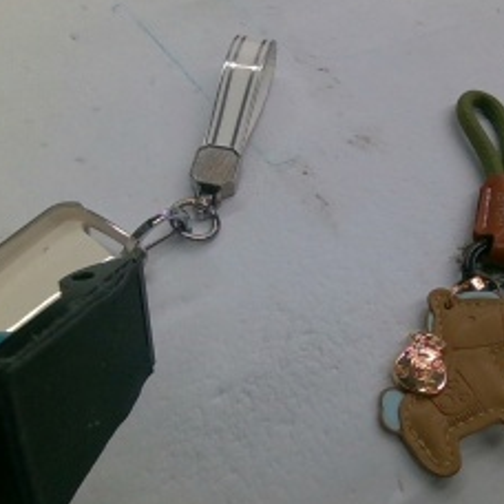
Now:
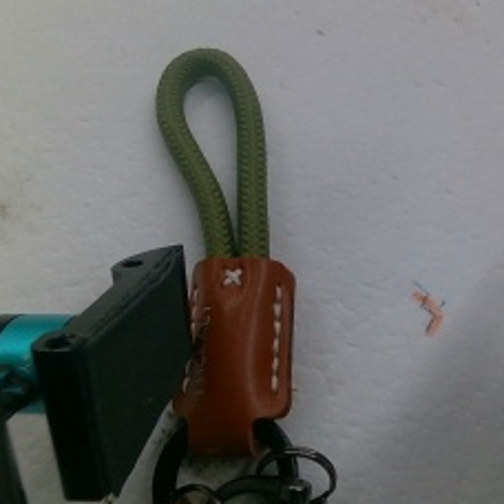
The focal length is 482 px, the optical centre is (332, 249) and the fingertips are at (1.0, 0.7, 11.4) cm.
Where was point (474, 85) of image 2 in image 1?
out of view
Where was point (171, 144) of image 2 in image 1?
[466, 127]
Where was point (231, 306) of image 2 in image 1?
out of view
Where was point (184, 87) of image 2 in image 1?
[472, 106]
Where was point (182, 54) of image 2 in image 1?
[470, 91]
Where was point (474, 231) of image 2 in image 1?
out of view
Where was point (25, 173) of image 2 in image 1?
[378, 127]
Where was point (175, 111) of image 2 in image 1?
[471, 113]
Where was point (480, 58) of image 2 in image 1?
out of view
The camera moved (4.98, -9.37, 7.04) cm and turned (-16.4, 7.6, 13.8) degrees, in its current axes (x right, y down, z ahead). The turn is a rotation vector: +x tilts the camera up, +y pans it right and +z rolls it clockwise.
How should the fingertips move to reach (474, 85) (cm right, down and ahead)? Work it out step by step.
In image 1: out of view, so can't triangulate
Estimated depth ≈ 15.0 cm
Right of the camera = (x - centre x) * depth / focal length = (474 - 332) * 15.0 / 482 = 4.4 cm
Down from the camera = (y - centre y) * depth / focal length = (85 - 249) * 15.0 / 482 = -5.1 cm
From the fingertips = (right, down, depth) - fingertips = (4.4, -5.1, 15.0) - (1.0, 0.7, 11.4) = (3.4, -5.8, 3.6) cm
Between the fingers? no
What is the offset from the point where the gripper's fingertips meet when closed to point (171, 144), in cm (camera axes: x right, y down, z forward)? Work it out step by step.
In image 1: (466, 127)
Lens distortion: small
Corrected for the turn = (466, 127) rotated by (16.4, -7.6, -13.8) degrees = (359, -55)
Shift in y = -55 - 144 = -199 px
Pixels from centre = -55 - 249 = -304 px
Depth = (focal length * move down - pixels from centre * move ahead) / shift = (482 * (-9.37) - (-304) * 7.04) / (-199) = (-4516.34 - (-2140.16)) / (-199) = -2376.18 / (-199) = 11.9 cm
Right of the camera = (x - centre x) * depth / focal length = (171 - 332) * 11.9 / 482 = -4.0 cm
Down from the camera = (y - centre y) * depth / focal length = (144 - 249) * 11.9 / 482 = -2.6 cm
From the fingertips = (right, down, depth) - fingertips = (-4.0, -2.6, 11.9) - (1.0, 0.7, 11.4) = (-5.0, -3.3, 0.5) cm
Between the fingers? no
